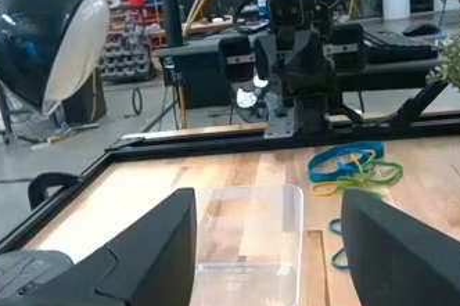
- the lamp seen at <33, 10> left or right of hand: left
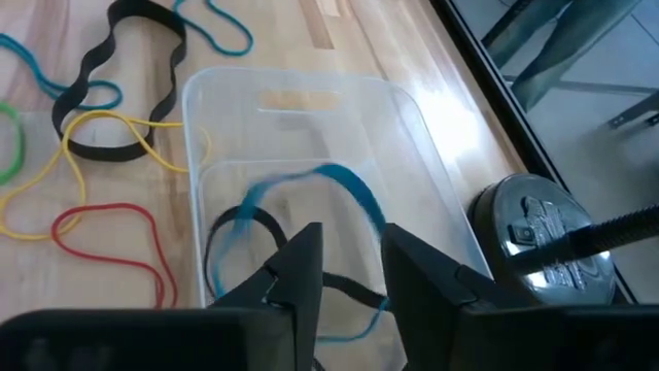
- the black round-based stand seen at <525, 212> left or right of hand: right
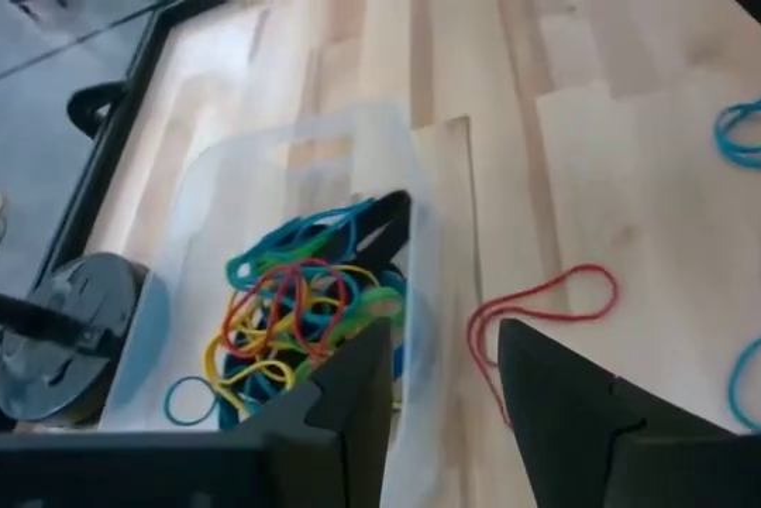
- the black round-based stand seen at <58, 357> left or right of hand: left
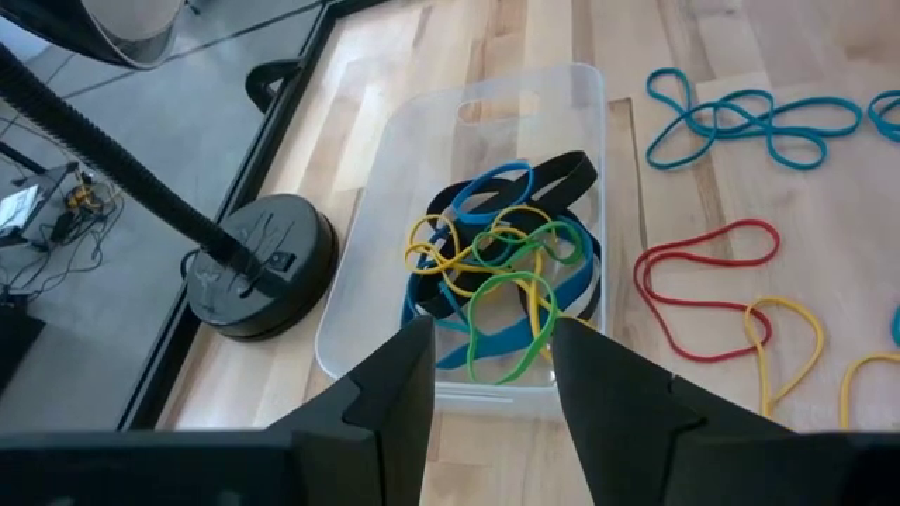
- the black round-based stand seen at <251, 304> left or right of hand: left
